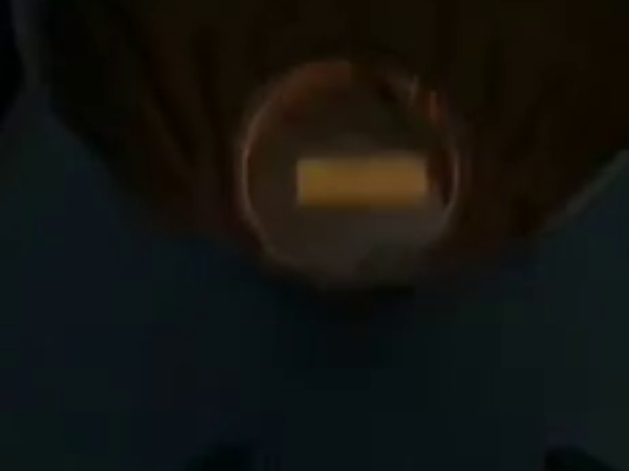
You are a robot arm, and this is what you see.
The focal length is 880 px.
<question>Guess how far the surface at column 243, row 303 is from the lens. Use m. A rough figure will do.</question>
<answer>Approximately 0.21 metres.</answer>
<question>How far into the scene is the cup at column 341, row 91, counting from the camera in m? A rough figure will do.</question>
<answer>Approximately 0.20 metres.</answer>
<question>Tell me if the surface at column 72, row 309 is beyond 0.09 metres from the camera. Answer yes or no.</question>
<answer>Yes.</answer>
